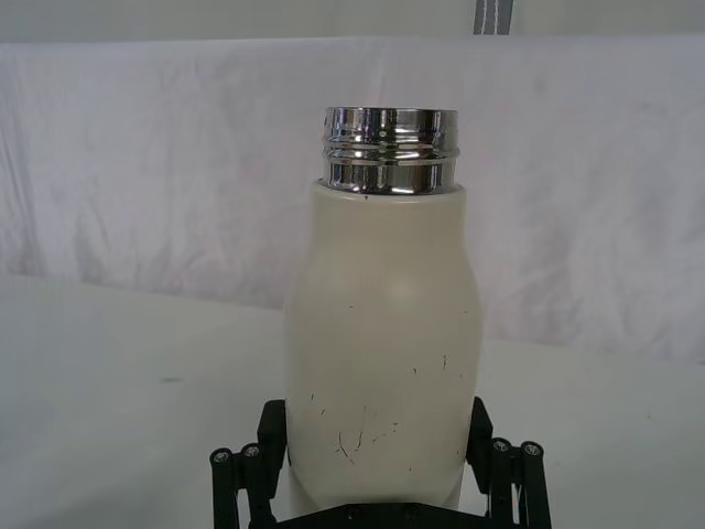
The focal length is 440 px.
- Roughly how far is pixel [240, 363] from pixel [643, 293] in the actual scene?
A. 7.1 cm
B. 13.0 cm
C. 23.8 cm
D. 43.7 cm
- D
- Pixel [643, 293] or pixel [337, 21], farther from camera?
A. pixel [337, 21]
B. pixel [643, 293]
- A
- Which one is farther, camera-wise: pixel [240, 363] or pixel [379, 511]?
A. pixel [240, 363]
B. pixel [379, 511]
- A
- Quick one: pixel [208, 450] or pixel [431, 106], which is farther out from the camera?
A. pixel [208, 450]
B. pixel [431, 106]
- B
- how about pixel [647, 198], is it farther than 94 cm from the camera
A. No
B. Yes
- A
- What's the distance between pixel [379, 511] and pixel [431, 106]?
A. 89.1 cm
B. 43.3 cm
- B
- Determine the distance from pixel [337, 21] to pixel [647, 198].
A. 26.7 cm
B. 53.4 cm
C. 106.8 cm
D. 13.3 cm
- B
